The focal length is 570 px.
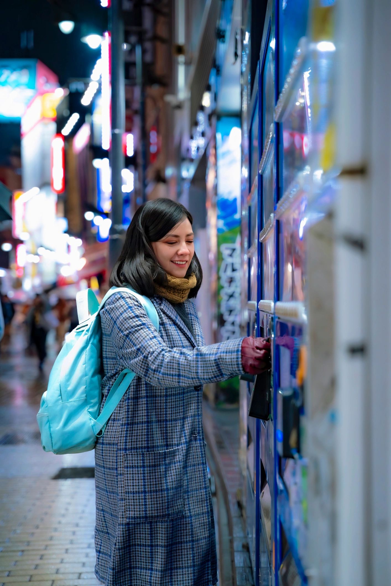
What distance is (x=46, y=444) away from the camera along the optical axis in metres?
2.15

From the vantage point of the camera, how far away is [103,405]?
2.13 metres

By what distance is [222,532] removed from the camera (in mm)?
3918

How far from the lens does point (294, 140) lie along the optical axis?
4.76ft

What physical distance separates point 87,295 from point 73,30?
17.1 feet

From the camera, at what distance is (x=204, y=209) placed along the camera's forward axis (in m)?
12.5

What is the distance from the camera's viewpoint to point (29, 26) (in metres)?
5.80

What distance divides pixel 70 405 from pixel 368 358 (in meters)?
1.46

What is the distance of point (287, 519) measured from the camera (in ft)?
5.04

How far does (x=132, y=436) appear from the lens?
6.73ft

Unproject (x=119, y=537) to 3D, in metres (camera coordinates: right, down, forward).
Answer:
(-0.27, 0.88, 2.03)

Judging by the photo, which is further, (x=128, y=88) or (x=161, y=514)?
(x=128, y=88)

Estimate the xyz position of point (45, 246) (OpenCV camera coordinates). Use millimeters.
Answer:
(-7987, -2500, 30203)

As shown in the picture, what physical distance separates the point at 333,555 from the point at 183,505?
1.23m

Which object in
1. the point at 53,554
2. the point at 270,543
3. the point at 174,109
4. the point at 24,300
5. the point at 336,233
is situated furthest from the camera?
the point at 24,300

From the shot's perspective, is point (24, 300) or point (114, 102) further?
point (24, 300)

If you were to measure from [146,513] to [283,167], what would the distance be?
1299 mm

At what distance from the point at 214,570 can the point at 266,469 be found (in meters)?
0.45

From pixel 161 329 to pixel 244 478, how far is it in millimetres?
2032

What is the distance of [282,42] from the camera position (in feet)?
5.39

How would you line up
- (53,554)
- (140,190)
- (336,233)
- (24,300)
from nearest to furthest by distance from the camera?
(336,233), (53,554), (140,190), (24,300)

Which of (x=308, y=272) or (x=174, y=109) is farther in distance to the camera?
(x=174, y=109)

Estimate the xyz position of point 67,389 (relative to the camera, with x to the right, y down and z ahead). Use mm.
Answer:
(-481, 364, 2133)
